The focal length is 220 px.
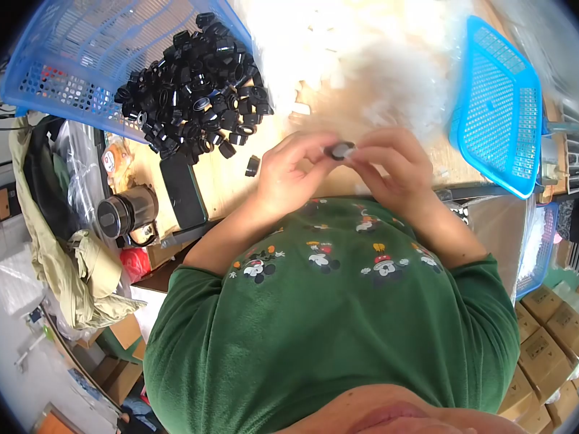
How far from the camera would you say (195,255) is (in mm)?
312

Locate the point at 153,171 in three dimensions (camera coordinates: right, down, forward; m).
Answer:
(-0.305, -0.105, 0.425)

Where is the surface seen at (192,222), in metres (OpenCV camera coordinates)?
(-0.205, 0.009, 0.437)

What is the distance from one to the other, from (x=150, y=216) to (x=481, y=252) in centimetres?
64.9

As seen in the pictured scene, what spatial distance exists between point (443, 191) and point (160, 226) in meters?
0.62

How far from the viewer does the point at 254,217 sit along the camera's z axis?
0.938 ft

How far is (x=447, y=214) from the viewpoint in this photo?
0.790ft

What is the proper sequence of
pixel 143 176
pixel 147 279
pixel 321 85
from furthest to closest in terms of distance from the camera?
pixel 147 279 → pixel 143 176 → pixel 321 85

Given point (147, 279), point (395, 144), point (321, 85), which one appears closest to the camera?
point (395, 144)

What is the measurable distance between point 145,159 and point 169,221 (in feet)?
0.51

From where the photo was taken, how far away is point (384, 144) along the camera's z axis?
0.647ft

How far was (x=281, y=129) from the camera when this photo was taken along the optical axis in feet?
1.23

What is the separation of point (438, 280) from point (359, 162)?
0.490 ft

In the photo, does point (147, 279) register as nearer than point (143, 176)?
No

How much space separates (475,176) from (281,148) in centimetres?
43.2

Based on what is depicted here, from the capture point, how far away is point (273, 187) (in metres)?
0.25

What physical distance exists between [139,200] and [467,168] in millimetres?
757

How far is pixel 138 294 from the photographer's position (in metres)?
0.77

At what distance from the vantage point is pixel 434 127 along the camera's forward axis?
32.4 cm

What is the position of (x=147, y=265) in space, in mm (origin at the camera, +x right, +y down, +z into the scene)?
(-418, 136, 543)

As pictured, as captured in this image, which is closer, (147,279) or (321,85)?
(321,85)

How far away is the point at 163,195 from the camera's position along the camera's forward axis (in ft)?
1.44
